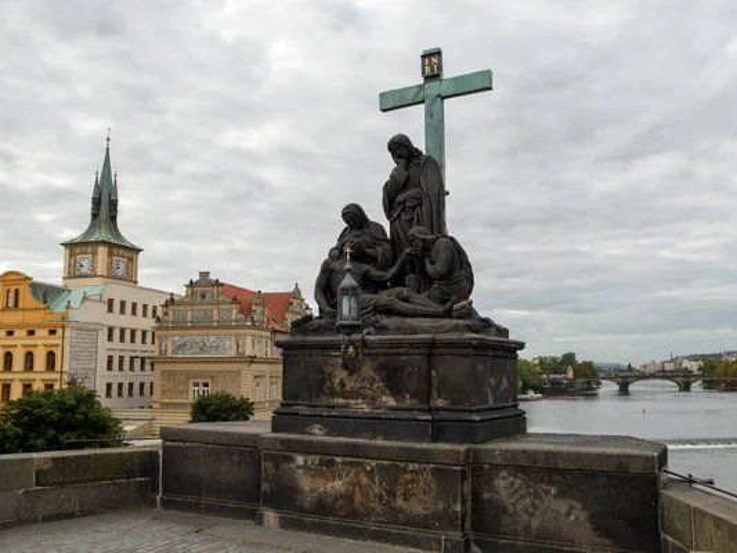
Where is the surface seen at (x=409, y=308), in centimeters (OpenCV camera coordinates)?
(39, 30, 648)

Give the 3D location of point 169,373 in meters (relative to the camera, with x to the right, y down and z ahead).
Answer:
(-13.60, 6.66, 47.27)

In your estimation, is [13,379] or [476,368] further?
[13,379]

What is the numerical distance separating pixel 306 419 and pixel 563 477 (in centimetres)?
247

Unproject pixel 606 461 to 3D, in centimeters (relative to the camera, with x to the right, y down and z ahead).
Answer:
(177, 137, 520)

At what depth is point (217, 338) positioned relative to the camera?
153 feet

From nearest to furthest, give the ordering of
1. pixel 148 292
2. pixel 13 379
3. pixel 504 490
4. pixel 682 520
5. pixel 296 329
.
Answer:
1. pixel 682 520
2. pixel 504 490
3. pixel 296 329
4. pixel 13 379
5. pixel 148 292

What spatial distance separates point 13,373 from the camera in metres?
47.2

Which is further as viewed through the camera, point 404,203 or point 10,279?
point 10,279

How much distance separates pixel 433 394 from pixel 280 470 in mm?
1684

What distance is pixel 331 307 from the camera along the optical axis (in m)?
7.16

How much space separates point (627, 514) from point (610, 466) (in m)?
0.35

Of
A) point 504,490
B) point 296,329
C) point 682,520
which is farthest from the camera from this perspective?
point 296,329

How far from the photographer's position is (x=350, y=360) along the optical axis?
6.44 metres

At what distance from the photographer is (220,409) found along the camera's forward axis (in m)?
31.4

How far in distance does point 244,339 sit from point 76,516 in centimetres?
3951

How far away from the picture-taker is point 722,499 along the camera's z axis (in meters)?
4.77

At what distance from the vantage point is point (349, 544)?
5.90 metres

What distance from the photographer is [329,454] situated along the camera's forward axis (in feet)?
20.5

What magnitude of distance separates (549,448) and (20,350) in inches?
1935

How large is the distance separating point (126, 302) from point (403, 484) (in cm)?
5150

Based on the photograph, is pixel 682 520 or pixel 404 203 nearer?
pixel 682 520

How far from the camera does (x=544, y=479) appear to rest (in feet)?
17.8
